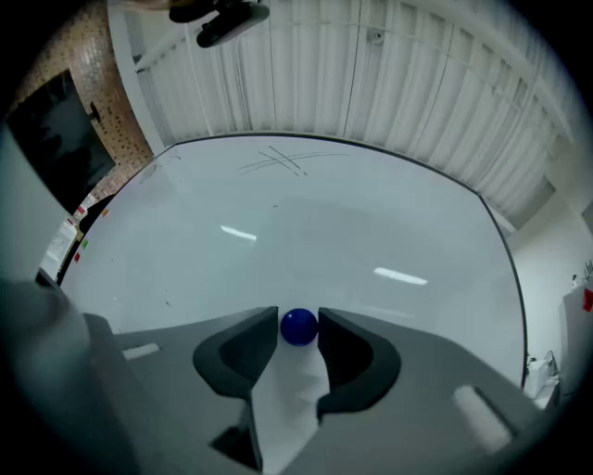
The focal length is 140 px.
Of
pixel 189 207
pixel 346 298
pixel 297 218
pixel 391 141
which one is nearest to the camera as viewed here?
pixel 346 298

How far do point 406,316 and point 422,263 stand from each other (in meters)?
0.07

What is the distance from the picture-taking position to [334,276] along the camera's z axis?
0.13 metres

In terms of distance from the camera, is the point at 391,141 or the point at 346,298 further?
the point at 391,141

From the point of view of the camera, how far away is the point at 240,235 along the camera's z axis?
0.16 m

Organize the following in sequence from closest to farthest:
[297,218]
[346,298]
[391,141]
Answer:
[346,298], [297,218], [391,141]

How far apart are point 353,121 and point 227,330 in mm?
1781

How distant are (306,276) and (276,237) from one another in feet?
0.18

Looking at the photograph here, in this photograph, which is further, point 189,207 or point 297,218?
point 189,207

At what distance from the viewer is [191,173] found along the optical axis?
259 millimetres

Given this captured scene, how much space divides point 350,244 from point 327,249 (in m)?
0.03

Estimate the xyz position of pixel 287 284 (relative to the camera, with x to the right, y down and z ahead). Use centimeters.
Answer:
(-0.9, 4.4, 12.4)

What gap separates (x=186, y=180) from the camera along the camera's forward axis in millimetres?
242

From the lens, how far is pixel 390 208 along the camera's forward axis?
0.18 meters

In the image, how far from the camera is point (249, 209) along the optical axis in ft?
0.59

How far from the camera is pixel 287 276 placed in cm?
12.9

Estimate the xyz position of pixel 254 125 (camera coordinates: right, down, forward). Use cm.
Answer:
(-53.2, -137.1, 143.3)

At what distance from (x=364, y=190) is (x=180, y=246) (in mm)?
274

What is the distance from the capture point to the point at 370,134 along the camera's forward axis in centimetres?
122.6

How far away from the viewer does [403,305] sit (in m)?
0.11

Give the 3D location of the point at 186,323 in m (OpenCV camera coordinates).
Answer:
(-0.105, 0.083, 0.099)

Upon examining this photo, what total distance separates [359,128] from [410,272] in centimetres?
171.4

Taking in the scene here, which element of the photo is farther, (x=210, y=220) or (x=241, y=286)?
(x=210, y=220)
